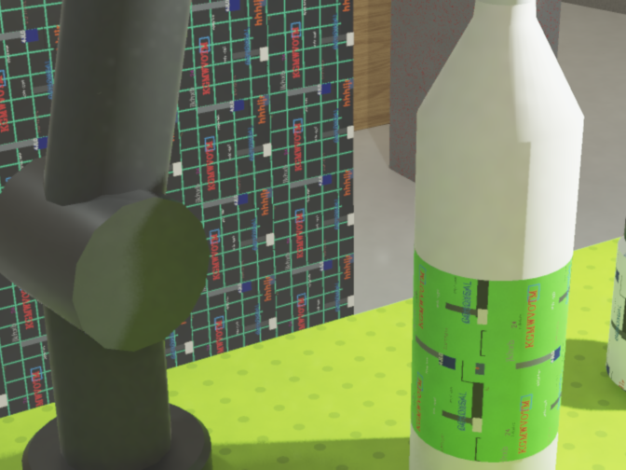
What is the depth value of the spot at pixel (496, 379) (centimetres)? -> ~66.2 centimeters
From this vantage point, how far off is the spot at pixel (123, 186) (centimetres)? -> ~62.2 centimeters
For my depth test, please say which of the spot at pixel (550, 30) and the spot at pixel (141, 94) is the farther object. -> the spot at pixel (550, 30)
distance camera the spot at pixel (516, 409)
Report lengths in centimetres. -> ~67.1 centimeters
